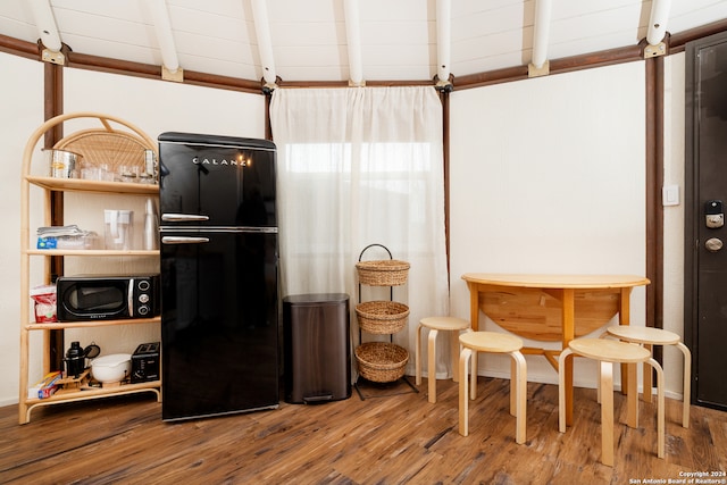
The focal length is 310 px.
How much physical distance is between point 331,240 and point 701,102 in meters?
2.54

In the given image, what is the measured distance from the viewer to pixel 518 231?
2.36 metres

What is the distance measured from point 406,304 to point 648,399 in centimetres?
165

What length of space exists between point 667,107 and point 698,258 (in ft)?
3.27

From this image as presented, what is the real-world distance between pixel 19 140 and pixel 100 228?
717 mm

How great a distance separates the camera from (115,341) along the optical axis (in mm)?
2223

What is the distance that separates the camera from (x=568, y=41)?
7.20 ft

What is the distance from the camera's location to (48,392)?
1817mm

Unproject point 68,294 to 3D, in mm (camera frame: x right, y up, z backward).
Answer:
(-1735, -308, -1832)

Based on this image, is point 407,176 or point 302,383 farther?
point 407,176

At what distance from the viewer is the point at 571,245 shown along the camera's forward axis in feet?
7.36

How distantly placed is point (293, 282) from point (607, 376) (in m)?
1.94

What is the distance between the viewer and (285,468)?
1433 millimetres

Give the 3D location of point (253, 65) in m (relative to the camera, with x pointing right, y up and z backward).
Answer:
(-0.87, 1.41, -2.47)

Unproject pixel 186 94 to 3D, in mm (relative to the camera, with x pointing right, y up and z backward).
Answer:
(-1362, 1139, -2400)

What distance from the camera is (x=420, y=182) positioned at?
2.44 m

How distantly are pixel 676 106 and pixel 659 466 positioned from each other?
2.11 meters

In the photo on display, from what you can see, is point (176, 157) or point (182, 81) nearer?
point (176, 157)

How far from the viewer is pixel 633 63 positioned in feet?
6.92

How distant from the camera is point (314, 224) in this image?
2.42m
